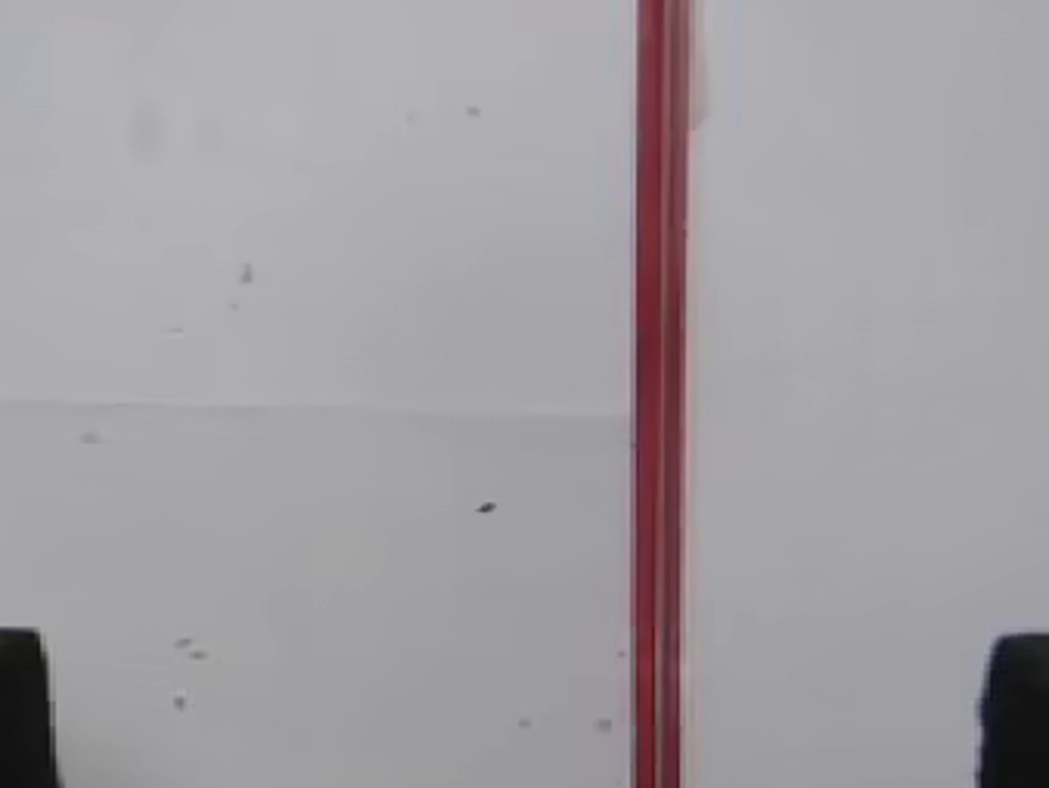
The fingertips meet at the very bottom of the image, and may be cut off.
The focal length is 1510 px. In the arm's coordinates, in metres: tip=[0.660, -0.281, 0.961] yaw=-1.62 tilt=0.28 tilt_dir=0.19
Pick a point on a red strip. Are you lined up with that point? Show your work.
Red strip: at (665, 414)
Going straight down, the gripper lands at: (575, 398)
Offset right in the picture ≈ 0.018 m
Offset up in the picture ≈ -0.003 m
Picture right, in the arm's axes = (cos(yaw), sin(yaw)) = (cos(-1.62), sin(-1.62)) = (-0.049, -0.999)
Picture up, in the arm's axes = (-sin(yaw), cos(yaw)) = (0.999, -0.049)
Move = offset right * picture right + offset up * picture up = 0.018 * (-0.049, -0.999) + (-0.003) * (0.999, -0.049) = (-0.004, -0.018) m
New position = tip + move = (0.660, -0.281) + (-0.004, -0.018) = (0.656, -0.299) m
Length of the move = sqrt((-0.004)^2 + (-0.018)^2) = 0.018 m
Lined up (within 0.02 m)? 0.018 < 0.02, so yes
